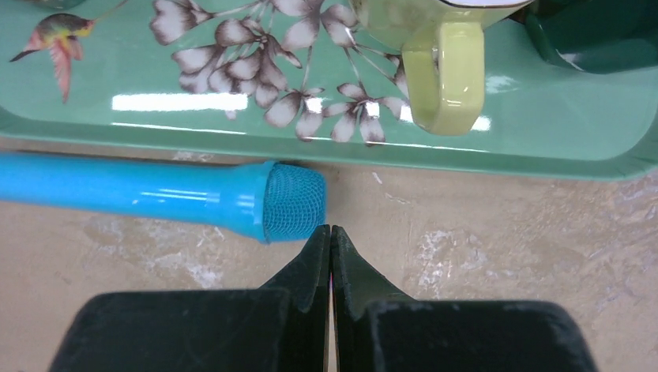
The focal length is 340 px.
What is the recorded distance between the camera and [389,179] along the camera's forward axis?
0.736ft

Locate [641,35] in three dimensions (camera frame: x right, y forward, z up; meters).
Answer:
(0.121, 0.130, 0.058)

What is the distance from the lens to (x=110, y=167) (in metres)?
0.202

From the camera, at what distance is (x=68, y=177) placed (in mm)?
200

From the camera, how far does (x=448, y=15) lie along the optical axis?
0.346 ft

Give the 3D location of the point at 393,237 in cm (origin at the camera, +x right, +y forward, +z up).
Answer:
(4.4, 23.1, -3.5)

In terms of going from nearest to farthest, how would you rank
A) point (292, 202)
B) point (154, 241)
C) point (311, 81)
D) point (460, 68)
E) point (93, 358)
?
1. point (93, 358)
2. point (460, 68)
3. point (292, 202)
4. point (311, 81)
5. point (154, 241)

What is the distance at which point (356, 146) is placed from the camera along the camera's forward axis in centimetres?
21.7

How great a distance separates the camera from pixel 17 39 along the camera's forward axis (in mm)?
214

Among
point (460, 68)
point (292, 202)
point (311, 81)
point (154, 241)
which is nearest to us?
point (460, 68)

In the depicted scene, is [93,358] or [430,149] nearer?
[93,358]

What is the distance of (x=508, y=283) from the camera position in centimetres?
23.4

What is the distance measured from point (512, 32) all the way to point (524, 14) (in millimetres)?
11

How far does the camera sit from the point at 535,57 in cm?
20.4

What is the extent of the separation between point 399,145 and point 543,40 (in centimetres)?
9.6

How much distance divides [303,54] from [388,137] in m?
0.072

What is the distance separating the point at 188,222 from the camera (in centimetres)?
20.2

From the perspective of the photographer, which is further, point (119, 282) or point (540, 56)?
point (119, 282)

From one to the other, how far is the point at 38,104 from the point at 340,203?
0.204m

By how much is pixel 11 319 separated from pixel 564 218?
0.400m

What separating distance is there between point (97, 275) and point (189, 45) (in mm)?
173

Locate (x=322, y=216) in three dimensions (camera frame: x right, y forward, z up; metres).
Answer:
(-0.004, 0.197, -0.017)
